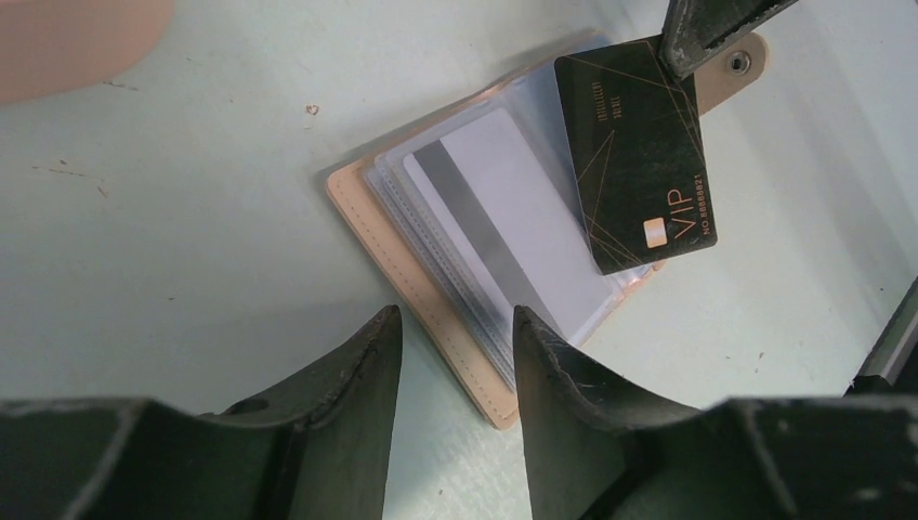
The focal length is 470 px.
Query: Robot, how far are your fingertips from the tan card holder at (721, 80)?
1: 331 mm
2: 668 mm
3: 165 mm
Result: 3
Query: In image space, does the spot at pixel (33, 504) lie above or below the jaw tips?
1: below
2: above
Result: 1
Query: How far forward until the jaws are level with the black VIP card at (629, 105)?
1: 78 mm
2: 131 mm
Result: 1
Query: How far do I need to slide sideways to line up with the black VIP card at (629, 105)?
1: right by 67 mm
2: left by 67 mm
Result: 1
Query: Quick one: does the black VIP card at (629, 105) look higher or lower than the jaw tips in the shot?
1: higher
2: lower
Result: 1
